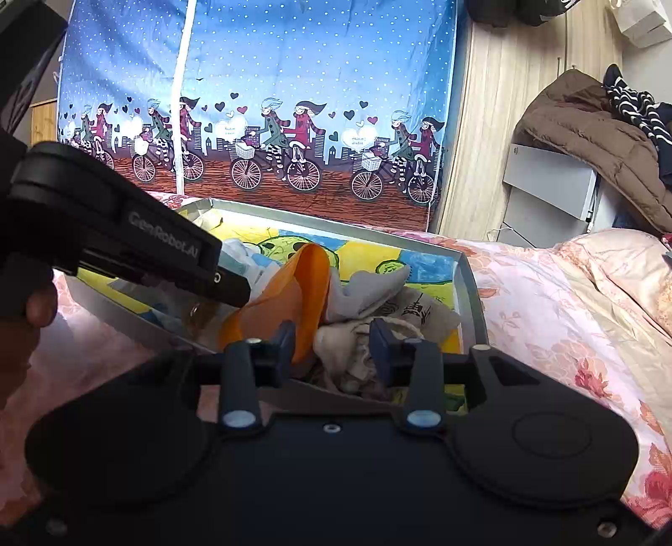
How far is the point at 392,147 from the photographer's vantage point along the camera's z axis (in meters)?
0.946

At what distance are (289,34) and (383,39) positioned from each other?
28.3cm

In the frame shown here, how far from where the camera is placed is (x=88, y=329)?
0.190m

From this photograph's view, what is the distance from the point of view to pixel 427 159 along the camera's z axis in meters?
0.972

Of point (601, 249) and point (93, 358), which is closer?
point (93, 358)

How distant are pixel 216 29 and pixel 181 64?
15.5 centimetres

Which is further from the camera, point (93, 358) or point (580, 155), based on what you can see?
point (580, 155)

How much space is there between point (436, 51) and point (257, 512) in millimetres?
1114

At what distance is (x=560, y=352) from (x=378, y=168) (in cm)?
82.8

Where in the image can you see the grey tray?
[467,274]

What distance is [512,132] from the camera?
90.2cm

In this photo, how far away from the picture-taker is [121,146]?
89.1 centimetres

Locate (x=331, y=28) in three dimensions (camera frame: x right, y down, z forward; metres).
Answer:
(-0.010, -0.702, 0.773)

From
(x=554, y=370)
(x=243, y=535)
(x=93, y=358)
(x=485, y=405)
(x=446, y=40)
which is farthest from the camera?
(x=446, y=40)

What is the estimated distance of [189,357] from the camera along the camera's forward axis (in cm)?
8.3

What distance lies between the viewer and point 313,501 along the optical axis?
1.58 inches

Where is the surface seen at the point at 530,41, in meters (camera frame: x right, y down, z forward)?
(0.670, -0.766, 0.749)

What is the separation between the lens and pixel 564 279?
393 mm
